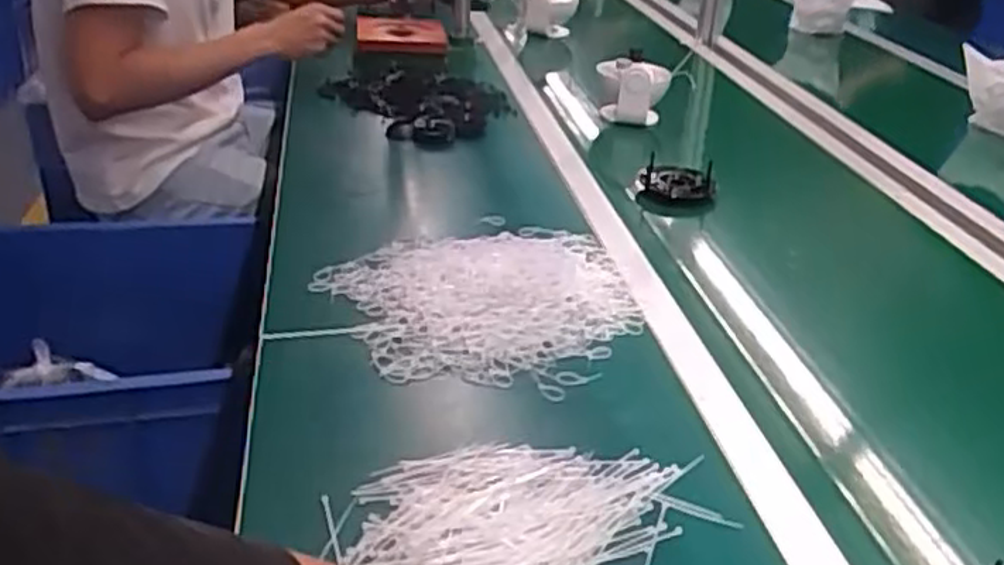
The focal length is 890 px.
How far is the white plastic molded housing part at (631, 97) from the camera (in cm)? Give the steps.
Edge pixels: (599, 72), (671, 72)
Actual size: about 11.5 cm
Size in pixels = 671 - 599 = 72 px
Depth = focal length * actual size / size in pixels = 890 * 11.5 / 72 = 142.2 cm
